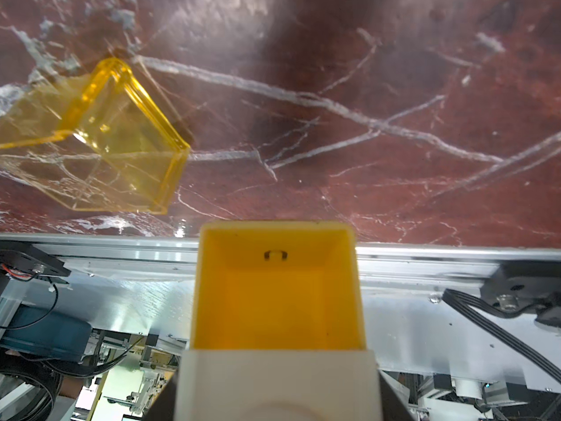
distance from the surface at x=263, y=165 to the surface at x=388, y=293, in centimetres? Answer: around 17.7 centimetres
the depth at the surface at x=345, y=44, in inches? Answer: around 3.5 inches
